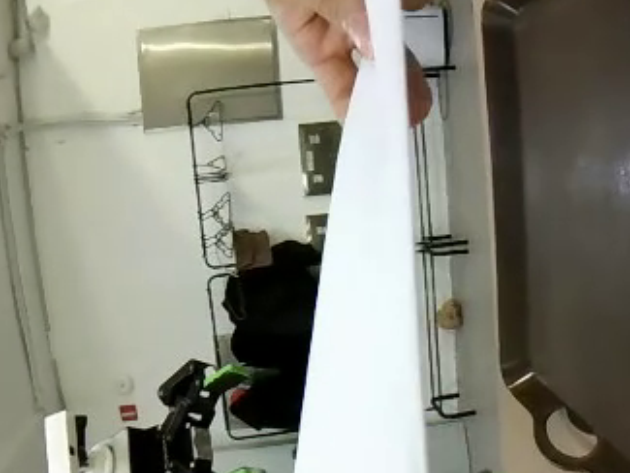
- depth from camera for the spot at (86, 4)
Report lengths in meters. A rough figure will do. Return JSON.
- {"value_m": 4.1}
- depth from camera for the spot at (578, 24)
Report lengths in meters. A rough figure will do. Return JSON.
- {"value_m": 0.5}
- depth from camera for the spot at (452, 384)
Report lengths in meters. A rough figure will do. Return JSON.
- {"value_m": 4.6}
- depth from camera for the spot at (43, 218)
Report lengths in meters. A rough figure will do. Return JSON.
- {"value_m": 4.2}
